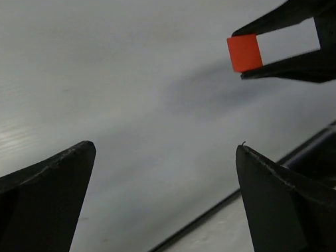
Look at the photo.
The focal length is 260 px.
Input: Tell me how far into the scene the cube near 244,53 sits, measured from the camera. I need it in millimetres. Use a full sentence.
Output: The cube near 244,53 lies at roughly 209 millimetres from the camera.
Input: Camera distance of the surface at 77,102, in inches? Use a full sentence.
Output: The surface at 77,102 has a depth from the camera of 13.1 inches.
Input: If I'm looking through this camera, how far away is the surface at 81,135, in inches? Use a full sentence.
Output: The surface at 81,135 appears at a camera distance of 13.1 inches.
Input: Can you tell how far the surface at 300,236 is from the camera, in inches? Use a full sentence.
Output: From the lens, the surface at 300,236 is about 2.8 inches away.
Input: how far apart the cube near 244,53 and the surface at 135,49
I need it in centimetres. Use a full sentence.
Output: The real-world distance between the cube near 244,53 and the surface at 135,49 is approximately 21.0 centimetres.
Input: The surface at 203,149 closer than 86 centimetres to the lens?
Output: Yes.
